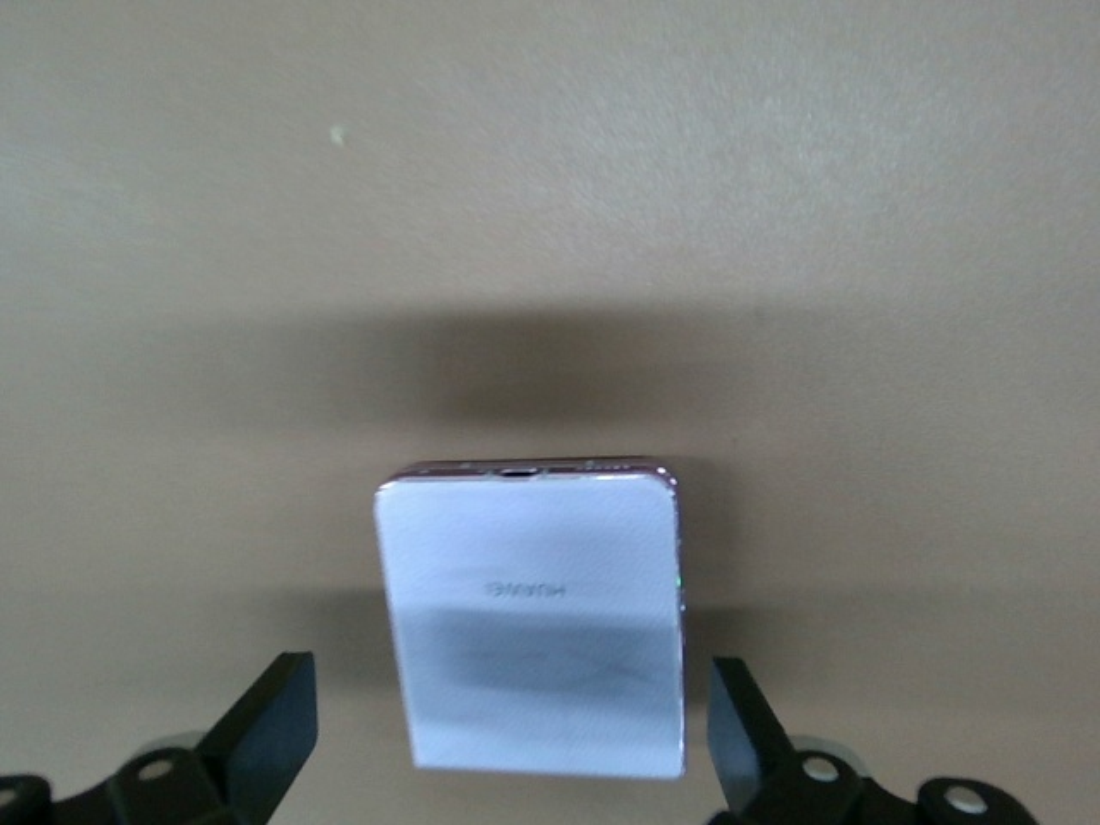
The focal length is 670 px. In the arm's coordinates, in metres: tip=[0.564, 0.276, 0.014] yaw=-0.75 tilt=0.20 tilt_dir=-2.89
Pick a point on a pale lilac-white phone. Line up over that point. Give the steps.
Pale lilac-white phone: pixel (530, 619)
Going straight down, the gripper lands at: (518, 654)
Offset right in the image ≈ 0.003 m
Offset up in the image ≈ 0.010 m
Image right, in the arm's axes = (cos(yaw), sin(yaw)) = (cos(-0.75), sin(-0.75)) = (0.732, -0.682)
Image up, in the arm's axes = (-sin(yaw), cos(yaw)) = (0.682, 0.732)
Move = offset right · image right + offset up · image up = 0.003 · (0.732, -0.682) + 0.010 · (0.682, 0.732) = (0.009, 0.005) m
New position = tip + move = (0.564, 0.276) + (0.009, 0.005) = (0.573, 0.281) m
Length of the move = √(0.009² + 0.005²) = 0.010 m
Lined up before moving (within 0.02 m)? 0.010 < 0.02, so yes
